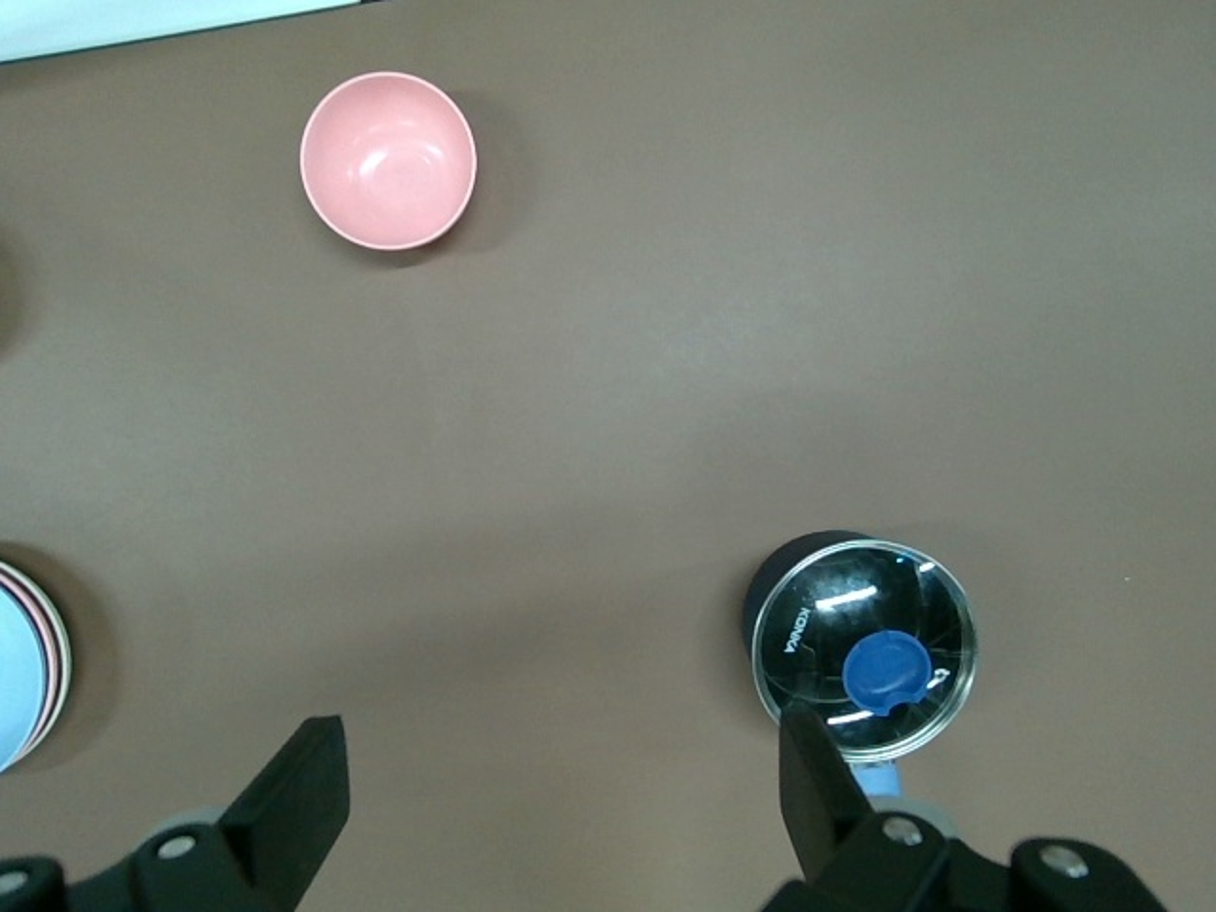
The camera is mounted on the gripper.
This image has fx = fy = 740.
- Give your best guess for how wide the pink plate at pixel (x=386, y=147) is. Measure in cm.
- The pink plate at pixel (x=386, y=147) measures 13.6 centimeters across.
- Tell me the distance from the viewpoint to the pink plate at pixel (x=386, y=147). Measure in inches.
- The z-distance from the camera to the pink plate at pixel (x=386, y=147) is 23.7 inches.
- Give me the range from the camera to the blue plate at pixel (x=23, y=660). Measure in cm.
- Along the camera's viewing axis, the blue plate at pixel (x=23, y=660) is 59.8 centimeters out.
